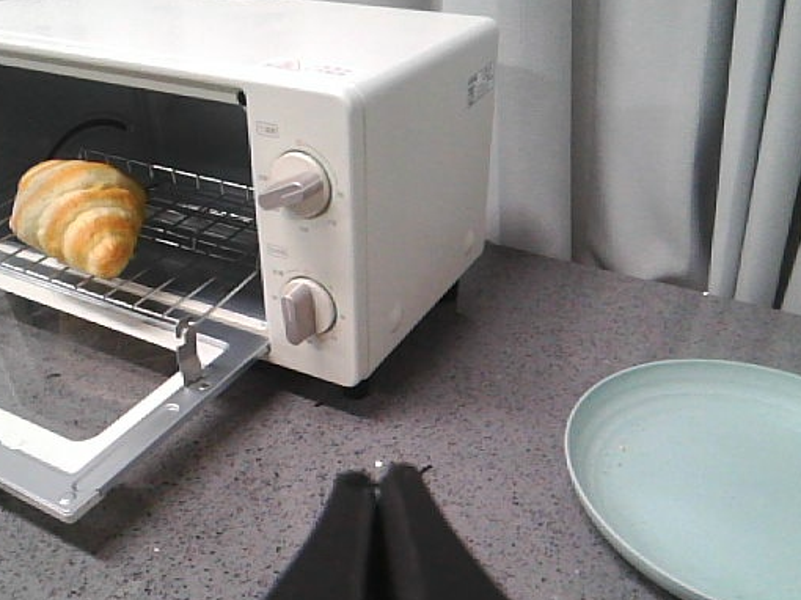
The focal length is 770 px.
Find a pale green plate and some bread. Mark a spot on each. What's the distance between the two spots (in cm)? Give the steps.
Pale green plate: pixel (727, 475), depth: about 44.1 cm
Bread: pixel (77, 208), depth: about 49.2 cm
Offset across the image: about 42.2 cm
Depth offset = 49.2 - 44.1 = 5.1 cm
Total distance = sqrt(offset across the image^2 + depth offset^2) = sqrt(42.2^2 + 5.1^2) = 42.5 cm
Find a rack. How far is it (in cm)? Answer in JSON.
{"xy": [193, 263], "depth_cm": 60.4}
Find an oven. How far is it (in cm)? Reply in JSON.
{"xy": [305, 140], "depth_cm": 40.4}
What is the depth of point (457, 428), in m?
0.49
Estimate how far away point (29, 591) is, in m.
0.38
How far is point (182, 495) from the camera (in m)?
0.43
